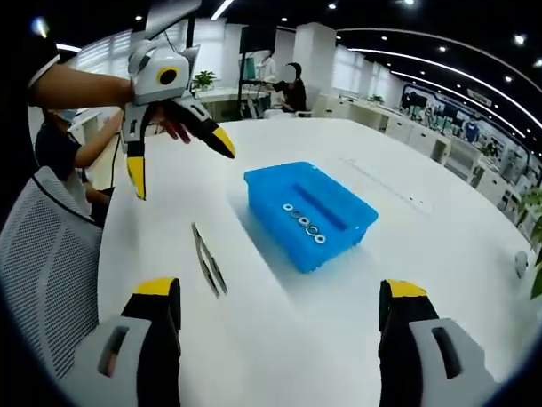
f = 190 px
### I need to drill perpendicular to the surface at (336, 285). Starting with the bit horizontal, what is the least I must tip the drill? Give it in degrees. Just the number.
90

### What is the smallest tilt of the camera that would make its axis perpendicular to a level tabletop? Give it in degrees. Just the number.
52

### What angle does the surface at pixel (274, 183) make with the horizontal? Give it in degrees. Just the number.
83

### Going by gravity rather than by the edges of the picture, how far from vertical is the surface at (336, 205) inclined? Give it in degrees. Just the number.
5

